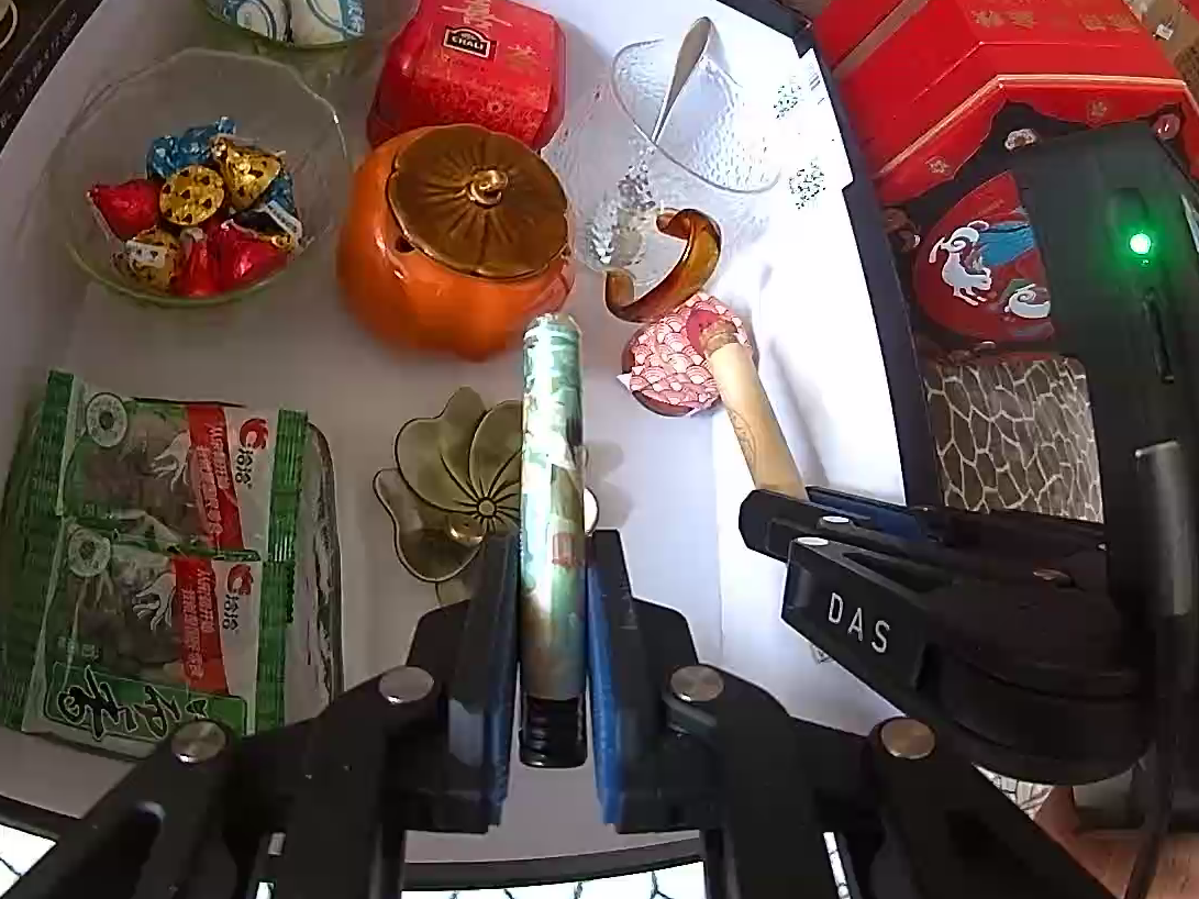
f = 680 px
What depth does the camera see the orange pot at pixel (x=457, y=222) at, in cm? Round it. about 21 cm
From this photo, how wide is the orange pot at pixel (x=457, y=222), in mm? about 78 mm
